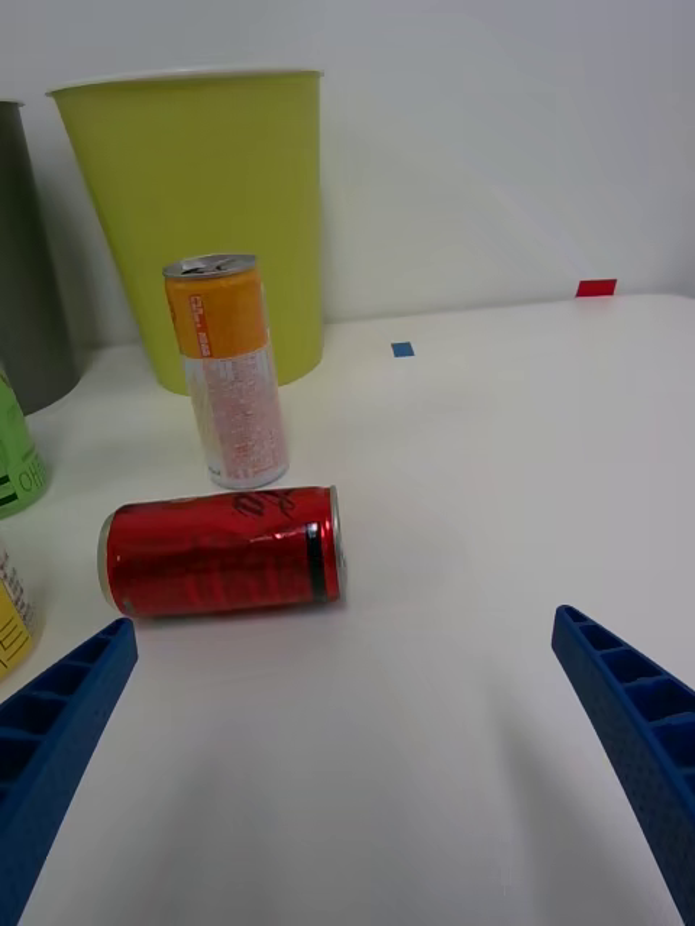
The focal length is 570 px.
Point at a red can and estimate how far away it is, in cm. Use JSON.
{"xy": [232, 551], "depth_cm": 24.5}
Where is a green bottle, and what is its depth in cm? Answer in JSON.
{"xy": [22, 473], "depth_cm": 35.1}
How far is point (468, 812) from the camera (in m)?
0.186
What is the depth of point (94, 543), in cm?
32.3
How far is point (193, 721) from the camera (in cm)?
22.2
